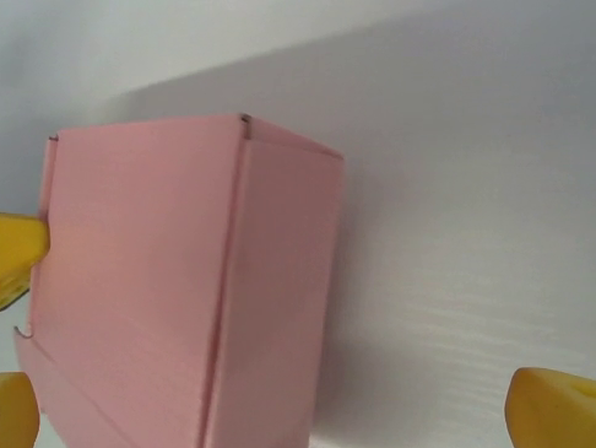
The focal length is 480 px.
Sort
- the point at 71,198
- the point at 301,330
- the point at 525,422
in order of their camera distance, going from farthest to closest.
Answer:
the point at 71,198 > the point at 301,330 > the point at 525,422

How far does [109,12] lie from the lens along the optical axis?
264mm

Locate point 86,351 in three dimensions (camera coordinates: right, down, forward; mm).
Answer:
(-73, 44, 162)

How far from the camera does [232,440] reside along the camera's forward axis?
120 millimetres

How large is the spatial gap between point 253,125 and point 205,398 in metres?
0.07

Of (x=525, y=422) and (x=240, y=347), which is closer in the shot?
(x=525, y=422)

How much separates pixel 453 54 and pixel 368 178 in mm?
49

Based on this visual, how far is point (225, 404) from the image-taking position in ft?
0.39

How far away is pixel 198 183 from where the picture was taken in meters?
0.12

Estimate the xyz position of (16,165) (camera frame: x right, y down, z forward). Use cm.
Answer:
(-19.4, -4.0, 31.5)

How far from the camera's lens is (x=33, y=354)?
20.1cm

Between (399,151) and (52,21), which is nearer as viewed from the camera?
(399,151)

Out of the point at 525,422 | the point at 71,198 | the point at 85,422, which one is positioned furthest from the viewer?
the point at 71,198

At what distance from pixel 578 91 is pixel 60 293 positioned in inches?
7.42

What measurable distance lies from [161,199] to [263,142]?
0.122ft

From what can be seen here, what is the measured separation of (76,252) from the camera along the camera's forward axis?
0.17 meters

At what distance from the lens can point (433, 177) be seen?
0.16 m

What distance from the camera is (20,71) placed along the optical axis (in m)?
0.32

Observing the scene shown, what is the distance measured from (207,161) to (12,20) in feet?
1.01

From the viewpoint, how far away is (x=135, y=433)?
13.5cm

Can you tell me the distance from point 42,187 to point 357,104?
0.14m

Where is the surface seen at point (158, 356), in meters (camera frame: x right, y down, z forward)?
(-0.038, 0.036, 0.129)

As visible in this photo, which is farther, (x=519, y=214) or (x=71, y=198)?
(x=71, y=198)
